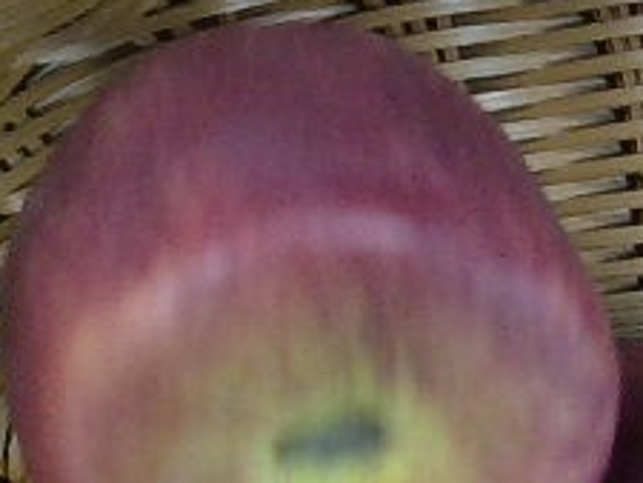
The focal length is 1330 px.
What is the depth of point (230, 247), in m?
0.15
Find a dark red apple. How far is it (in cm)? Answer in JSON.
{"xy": [307, 341], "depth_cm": 15.3}
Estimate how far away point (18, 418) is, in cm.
17.1
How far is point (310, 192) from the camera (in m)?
0.16
